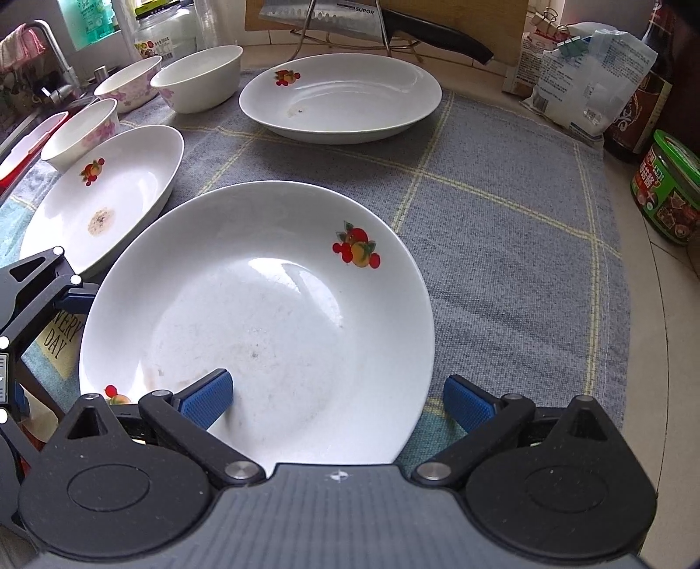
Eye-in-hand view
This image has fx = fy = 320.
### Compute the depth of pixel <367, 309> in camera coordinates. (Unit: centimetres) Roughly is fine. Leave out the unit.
16

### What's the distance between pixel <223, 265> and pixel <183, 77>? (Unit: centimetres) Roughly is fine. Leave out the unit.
30

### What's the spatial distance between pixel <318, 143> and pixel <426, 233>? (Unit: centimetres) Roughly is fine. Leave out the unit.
11

